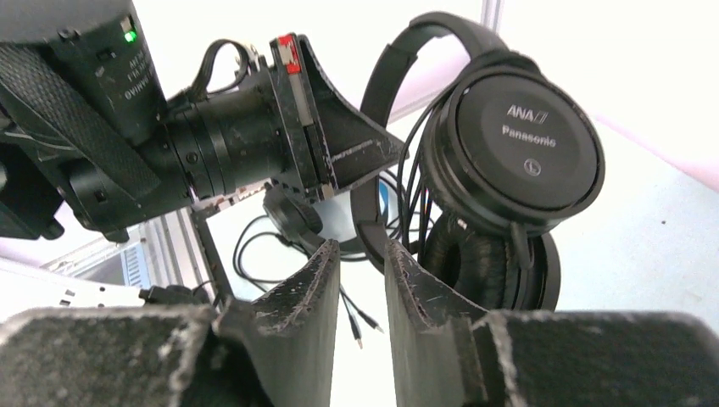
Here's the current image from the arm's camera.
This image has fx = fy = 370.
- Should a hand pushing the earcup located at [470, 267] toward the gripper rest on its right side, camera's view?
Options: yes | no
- yes
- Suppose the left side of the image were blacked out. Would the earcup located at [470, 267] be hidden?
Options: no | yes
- no
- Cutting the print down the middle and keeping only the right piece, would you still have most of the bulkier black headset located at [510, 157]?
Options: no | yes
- yes
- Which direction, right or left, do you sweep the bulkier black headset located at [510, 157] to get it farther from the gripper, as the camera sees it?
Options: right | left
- right
